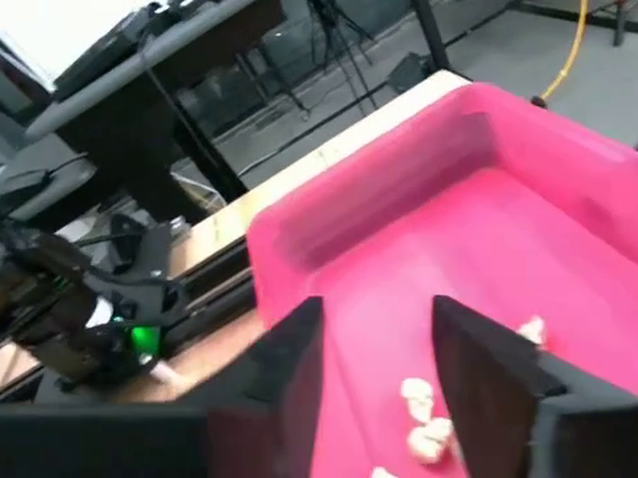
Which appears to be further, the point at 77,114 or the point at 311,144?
the point at 311,144

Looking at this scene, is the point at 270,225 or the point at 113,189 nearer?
the point at 270,225

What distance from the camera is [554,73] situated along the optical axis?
71.51 inches

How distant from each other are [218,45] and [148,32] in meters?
0.14

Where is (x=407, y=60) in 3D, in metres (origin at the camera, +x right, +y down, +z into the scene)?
(0.476, -0.959, 2.281)

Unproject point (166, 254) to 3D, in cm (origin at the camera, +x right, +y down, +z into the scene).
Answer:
(-15.0, 1.5, 43.5)

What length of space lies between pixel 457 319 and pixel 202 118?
3369 mm

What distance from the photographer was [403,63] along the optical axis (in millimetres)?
2290

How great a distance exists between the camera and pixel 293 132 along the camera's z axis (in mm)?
2726

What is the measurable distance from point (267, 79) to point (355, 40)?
0.71 meters

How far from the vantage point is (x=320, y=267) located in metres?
0.33

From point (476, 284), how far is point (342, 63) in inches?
125.92

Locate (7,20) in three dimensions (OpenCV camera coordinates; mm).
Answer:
(-1532, -1076, 2191)

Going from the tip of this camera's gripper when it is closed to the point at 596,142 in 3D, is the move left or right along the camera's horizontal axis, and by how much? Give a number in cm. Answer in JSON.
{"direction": "right", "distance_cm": 11.5}

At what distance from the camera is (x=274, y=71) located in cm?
317.3

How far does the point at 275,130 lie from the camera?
288.4 cm

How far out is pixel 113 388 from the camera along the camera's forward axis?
34.4cm

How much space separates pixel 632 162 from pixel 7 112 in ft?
11.54

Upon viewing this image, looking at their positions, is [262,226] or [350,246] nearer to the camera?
[262,226]

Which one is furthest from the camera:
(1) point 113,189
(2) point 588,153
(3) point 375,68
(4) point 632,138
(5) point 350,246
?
(3) point 375,68

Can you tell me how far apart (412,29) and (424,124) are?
304.5 cm

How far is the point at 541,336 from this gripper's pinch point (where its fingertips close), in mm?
135

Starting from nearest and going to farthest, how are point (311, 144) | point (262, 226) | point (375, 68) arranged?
point (262, 226) < point (311, 144) < point (375, 68)

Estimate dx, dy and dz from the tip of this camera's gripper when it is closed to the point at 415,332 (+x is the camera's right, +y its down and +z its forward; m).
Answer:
(0.039, 0.036, 0.139)

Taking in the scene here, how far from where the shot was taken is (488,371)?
0.233 ft

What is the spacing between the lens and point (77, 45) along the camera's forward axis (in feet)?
7.74

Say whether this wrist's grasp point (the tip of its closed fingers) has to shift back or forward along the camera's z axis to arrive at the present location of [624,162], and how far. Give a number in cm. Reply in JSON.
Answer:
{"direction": "forward", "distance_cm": 7.6}
